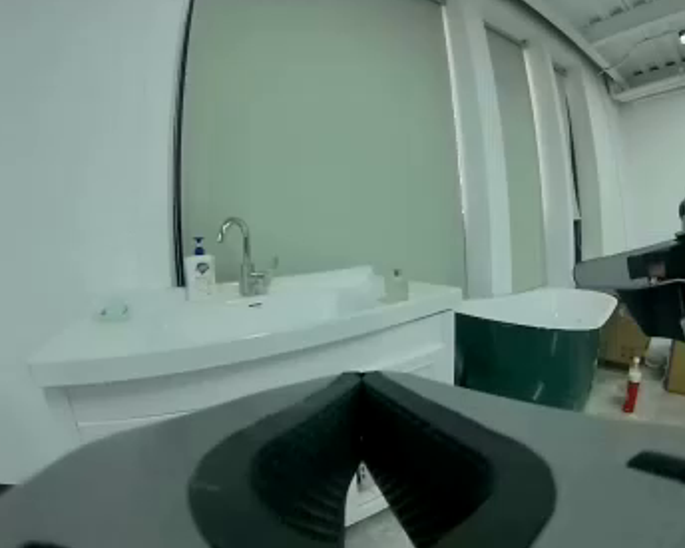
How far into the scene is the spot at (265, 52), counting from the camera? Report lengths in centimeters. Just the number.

113.4

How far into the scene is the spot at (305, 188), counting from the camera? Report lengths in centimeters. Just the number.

129.2

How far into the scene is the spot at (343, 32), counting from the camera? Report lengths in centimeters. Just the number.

129.7

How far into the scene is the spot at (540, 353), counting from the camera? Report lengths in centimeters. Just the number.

91.9

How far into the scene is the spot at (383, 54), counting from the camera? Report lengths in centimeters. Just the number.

142.6

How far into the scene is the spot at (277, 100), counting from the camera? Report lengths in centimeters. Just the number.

118.8

